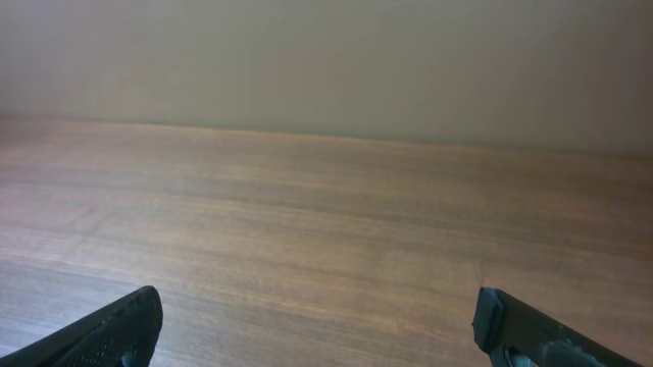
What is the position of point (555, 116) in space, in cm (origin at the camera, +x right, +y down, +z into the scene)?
(37.4, -10.6, 52.9)

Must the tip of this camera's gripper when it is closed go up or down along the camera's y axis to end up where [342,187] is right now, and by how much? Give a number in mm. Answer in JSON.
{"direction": "up", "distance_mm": 29}

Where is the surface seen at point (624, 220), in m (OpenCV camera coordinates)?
(0.357, 0.045, 0.388)

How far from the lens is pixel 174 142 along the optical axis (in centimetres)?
61.3

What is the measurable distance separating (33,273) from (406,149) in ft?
1.70

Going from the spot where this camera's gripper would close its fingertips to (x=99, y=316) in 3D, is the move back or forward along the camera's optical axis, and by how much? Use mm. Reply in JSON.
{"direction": "back", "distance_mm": 23}

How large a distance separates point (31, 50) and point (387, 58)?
72.4 cm

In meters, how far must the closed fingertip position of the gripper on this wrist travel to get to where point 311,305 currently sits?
0.22

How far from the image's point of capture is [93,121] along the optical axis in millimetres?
715

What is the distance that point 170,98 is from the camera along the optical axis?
2.184ft

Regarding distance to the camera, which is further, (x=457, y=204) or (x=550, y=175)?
(x=550, y=175)

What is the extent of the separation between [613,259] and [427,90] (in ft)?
1.12

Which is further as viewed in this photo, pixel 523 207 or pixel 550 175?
pixel 550 175

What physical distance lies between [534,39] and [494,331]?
534 millimetres

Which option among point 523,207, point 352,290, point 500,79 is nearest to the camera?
point 352,290

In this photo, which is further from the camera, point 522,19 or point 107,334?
point 522,19

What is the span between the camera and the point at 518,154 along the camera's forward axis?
1.760ft

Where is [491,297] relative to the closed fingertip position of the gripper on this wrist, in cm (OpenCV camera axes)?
(4.6, -0.3, -0.4)

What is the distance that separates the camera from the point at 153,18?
586 mm

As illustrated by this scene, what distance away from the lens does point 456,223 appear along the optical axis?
0.39m

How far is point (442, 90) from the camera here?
54.6 cm

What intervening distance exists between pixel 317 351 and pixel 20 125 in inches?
32.68

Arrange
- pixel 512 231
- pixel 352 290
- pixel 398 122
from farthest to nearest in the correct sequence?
pixel 398 122 → pixel 512 231 → pixel 352 290

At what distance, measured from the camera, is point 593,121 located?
52.0cm

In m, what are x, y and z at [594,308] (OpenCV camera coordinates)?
(0.238, 0.111, 0.288)

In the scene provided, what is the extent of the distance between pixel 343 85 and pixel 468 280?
15.18 inches

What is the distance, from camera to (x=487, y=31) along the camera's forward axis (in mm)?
487
